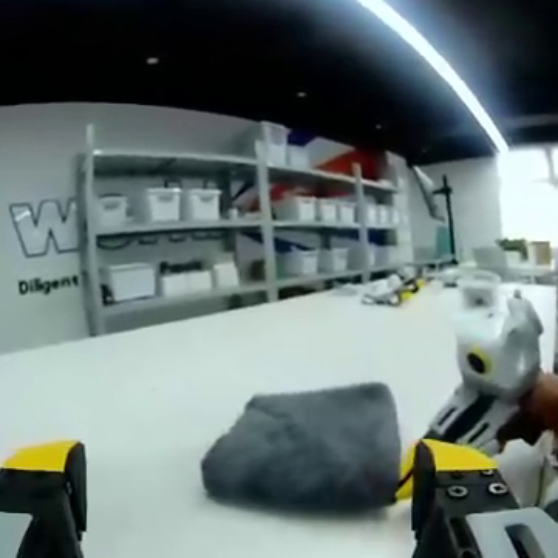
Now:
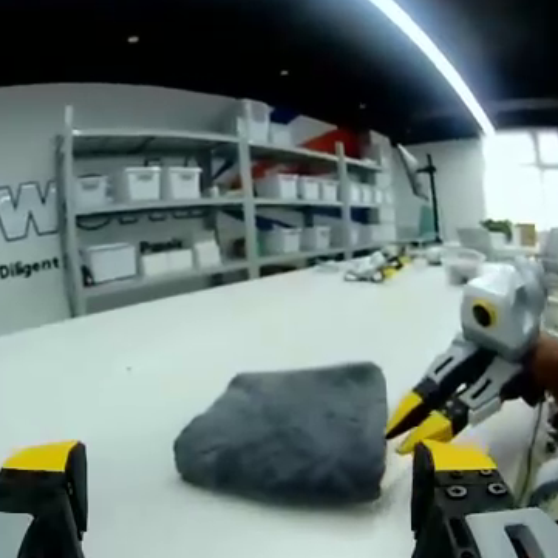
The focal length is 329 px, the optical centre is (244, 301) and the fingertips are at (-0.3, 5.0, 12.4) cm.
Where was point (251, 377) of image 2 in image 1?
[267, 399]
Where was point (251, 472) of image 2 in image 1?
[274, 486]
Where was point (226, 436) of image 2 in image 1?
[250, 453]
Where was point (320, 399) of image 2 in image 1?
[336, 417]
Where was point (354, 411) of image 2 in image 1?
[369, 427]
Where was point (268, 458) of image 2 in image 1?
[290, 472]
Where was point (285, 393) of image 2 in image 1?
[301, 412]
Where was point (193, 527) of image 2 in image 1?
[217, 538]
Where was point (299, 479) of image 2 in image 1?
[319, 492]
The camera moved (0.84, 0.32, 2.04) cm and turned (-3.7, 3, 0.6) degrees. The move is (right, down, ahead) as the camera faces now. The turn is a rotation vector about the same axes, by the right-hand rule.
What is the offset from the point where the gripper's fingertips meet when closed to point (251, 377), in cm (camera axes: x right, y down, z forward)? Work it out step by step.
In image 1: (267, 399)
Lens distortion: small
Corrected for the turn = (267, 399) rotated by (3.7, -3, -0.6) degrees = (250, 376)
Shift in x = 250 - 251 = -1 px, too small to triangulate
Depth by eye ≈ 38.6 cm
Right of the camera ≈ 0.8 cm
Down from the camera ≈ 9.1 cm
From the fingertips = (right, down, depth) - fingertips = (0.8, 9.1, 38.6) - (-0.3, 5.0, 12.4) = (1.1, 4.1, 26.2) cm
Is that point where the fingertips would close? no
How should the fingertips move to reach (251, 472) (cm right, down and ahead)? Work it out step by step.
In image 1: (274, 486)
Lens distortion: too large to triangulate
Depth by eye ≈ 24.9 cm
Right of the camera ≈ 0.6 cm
Down from the camera ≈ 14.3 cm
From the fingertips = (right, down, depth) - fingertips = (0.6, 14.3, 24.9) - (-0.3, 5.0, 12.4) = (0.9, 9.3, 12.5) cm
Is that point where the fingertips would close? no
